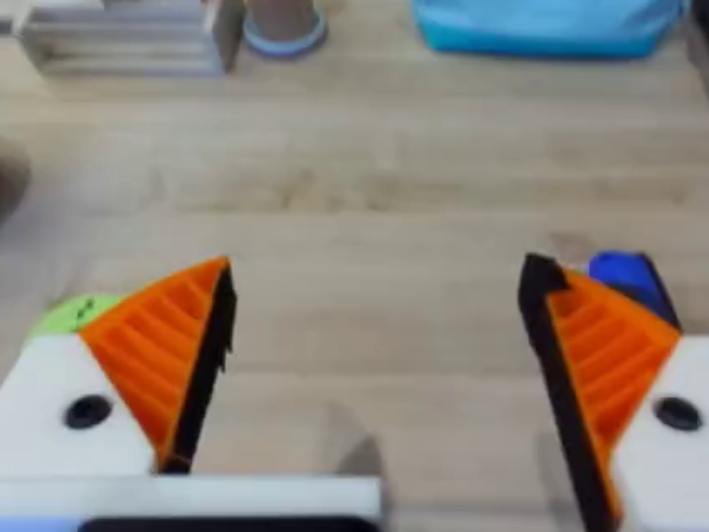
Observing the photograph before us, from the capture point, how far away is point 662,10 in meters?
0.52

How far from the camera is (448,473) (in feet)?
1.25

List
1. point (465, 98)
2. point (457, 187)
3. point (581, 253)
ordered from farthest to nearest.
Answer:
point (465, 98) > point (457, 187) > point (581, 253)

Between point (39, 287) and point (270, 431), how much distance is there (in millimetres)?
213

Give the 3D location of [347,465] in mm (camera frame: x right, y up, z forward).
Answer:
(-4, -124, 389)

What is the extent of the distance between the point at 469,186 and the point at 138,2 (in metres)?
0.34

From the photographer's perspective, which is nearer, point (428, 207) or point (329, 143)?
point (428, 207)

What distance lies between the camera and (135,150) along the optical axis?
533 millimetres

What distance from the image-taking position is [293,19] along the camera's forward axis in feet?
1.83

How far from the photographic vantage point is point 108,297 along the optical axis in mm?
440

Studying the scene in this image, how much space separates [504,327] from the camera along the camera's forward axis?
1.406 ft

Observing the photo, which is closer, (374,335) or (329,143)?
(374,335)

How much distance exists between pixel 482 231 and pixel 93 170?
1.074 feet

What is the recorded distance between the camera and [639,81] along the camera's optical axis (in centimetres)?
54.4

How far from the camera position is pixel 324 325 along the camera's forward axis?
17.21 inches

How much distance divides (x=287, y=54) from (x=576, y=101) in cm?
27.0

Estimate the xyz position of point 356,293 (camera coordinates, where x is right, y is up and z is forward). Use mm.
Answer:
(1, -20, 448)

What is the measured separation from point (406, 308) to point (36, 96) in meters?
0.41

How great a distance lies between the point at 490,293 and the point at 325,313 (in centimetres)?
11.9

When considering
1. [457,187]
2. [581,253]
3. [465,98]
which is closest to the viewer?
[581,253]

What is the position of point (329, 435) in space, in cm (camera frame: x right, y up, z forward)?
(-1.6, -10.8, 39.9)

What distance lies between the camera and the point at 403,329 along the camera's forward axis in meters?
0.43

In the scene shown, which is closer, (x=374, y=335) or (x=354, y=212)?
(x=374, y=335)
